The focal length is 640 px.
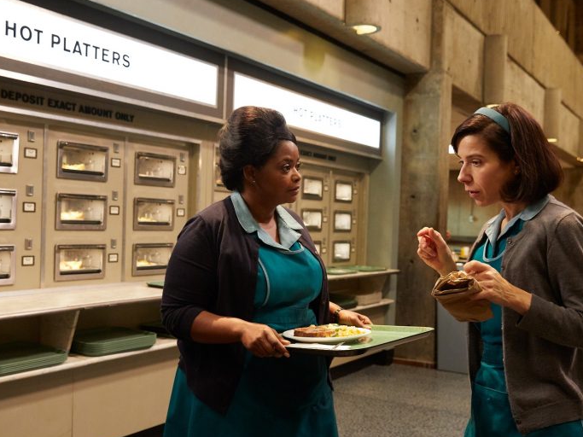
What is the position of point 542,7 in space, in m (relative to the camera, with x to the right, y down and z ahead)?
(5.22, -4.40, 13.90)

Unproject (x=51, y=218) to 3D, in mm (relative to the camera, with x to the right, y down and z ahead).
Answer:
(-1547, -3, 4089)

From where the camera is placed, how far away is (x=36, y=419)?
3536 mm

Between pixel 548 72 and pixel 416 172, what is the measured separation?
224 inches

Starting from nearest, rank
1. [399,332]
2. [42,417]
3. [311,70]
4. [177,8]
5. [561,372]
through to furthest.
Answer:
[561,372] → [399,332] → [42,417] → [177,8] → [311,70]

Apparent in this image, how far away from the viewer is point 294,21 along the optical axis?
5.84 m

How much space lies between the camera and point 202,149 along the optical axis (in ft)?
16.9

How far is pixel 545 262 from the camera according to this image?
1741 millimetres

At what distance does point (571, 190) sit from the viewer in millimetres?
15886

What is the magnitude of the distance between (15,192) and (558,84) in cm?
1126

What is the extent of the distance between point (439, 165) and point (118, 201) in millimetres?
4036

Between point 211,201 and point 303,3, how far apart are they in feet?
5.83

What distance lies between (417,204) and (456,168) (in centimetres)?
856

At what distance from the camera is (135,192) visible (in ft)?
15.3

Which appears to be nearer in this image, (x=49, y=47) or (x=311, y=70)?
(x=49, y=47)

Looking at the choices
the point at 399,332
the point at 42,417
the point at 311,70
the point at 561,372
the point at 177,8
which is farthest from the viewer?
the point at 311,70

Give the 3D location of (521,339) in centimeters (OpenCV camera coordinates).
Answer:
(61, 32, 173)

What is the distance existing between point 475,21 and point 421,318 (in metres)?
3.82

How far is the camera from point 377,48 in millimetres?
6520

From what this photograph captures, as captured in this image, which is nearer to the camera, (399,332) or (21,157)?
(399,332)

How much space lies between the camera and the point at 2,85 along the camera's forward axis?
377 cm

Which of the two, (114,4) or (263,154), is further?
(114,4)

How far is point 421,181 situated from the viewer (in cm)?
742
